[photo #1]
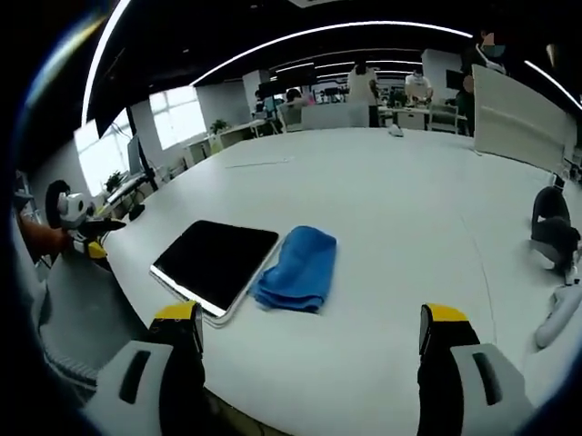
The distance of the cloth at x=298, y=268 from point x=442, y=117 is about 3.0 m.
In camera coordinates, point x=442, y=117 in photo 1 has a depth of 1.9 m.
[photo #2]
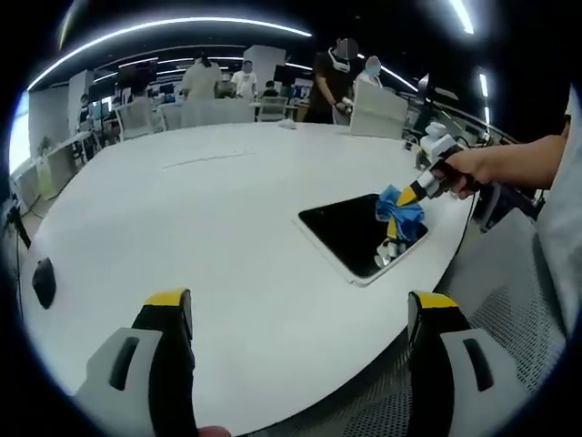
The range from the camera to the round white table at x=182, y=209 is 0.3 m.
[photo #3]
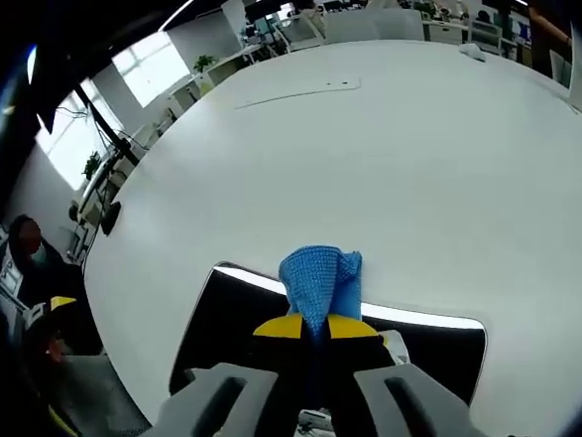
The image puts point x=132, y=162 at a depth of 0.8 m.
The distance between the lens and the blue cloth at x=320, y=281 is 0.1 m.
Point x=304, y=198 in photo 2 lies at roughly 0.4 m from the camera.
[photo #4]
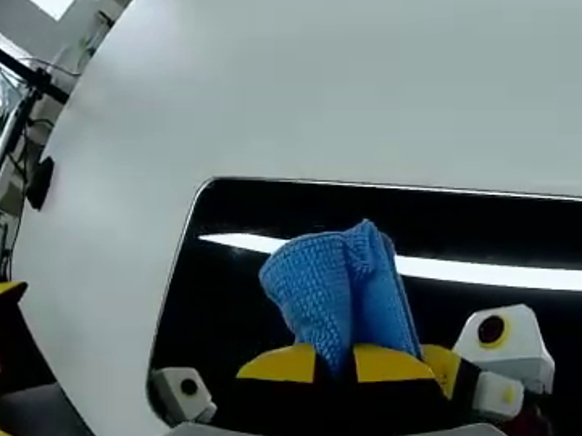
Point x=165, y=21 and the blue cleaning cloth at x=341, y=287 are 0.5 m apart.
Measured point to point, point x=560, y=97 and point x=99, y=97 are 0.6 m apart.
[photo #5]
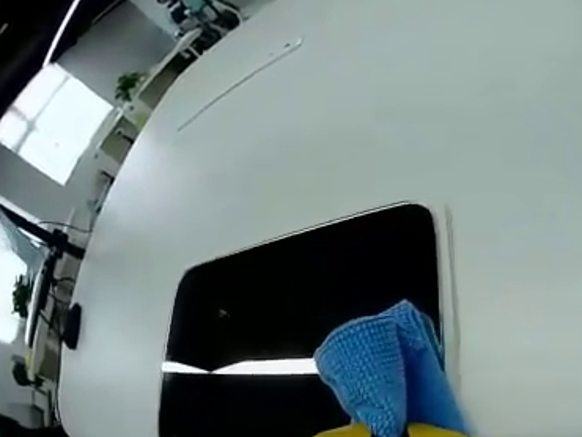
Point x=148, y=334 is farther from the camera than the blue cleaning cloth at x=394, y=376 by 0.2 m.
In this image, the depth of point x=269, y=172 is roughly 0.3 m.
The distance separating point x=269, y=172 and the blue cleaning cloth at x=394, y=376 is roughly 0.2 m.
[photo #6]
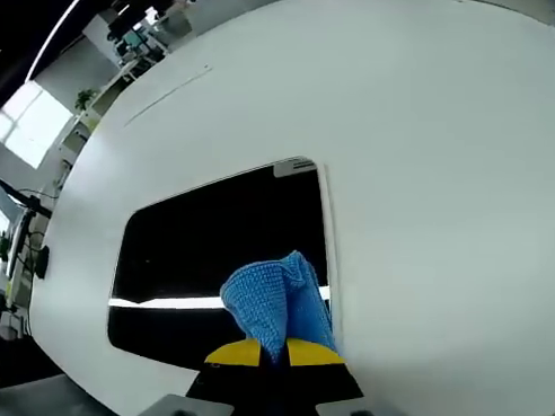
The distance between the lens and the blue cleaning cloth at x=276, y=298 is 0.1 m.
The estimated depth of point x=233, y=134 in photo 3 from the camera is 0.3 m.
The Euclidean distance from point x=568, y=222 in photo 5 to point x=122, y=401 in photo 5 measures 0.4 m.
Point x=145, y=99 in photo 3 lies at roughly 3.1 m from the camera.
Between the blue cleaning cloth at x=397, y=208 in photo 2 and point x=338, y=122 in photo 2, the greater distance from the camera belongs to point x=338, y=122 in photo 2.
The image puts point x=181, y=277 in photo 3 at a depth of 0.2 m.
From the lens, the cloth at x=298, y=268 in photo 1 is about 0.2 m away.
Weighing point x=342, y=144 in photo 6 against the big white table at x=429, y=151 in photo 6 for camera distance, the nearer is the big white table at x=429, y=151 in photo 6.
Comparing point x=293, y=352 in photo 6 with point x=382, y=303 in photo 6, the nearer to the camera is point x=293, y=352 in photo 6.
